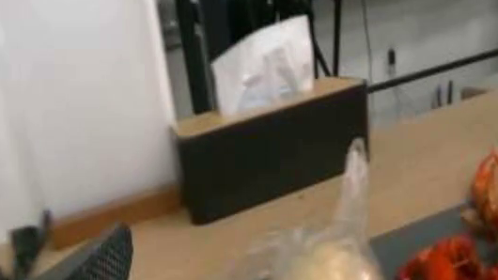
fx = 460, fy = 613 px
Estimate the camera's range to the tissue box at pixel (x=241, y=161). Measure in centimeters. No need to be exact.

49 cm

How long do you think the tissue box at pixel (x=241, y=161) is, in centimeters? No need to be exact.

22 cm

